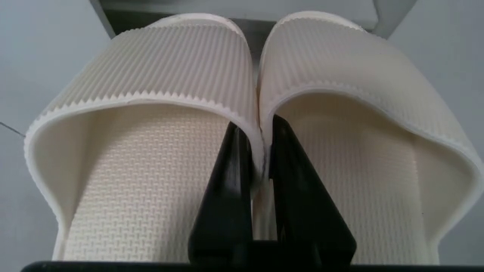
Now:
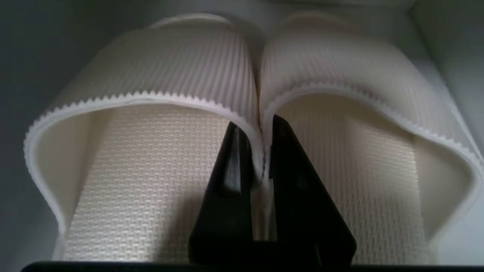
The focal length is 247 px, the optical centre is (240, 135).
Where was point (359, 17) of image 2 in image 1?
out of view
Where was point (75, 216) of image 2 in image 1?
moved
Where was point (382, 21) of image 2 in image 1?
out of view
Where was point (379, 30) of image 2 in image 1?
out of view
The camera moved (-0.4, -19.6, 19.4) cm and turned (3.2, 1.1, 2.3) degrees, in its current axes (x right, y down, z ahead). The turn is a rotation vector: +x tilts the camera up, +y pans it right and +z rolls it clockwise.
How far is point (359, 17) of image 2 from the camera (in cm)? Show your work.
In image 1: out of view, so can't triangulate
Estimated depth ≈ 20.2 cm
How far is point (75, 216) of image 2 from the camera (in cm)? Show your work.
In image 1: it moved, so can't triangulate
Estimated depth ≈ 11.5 cm
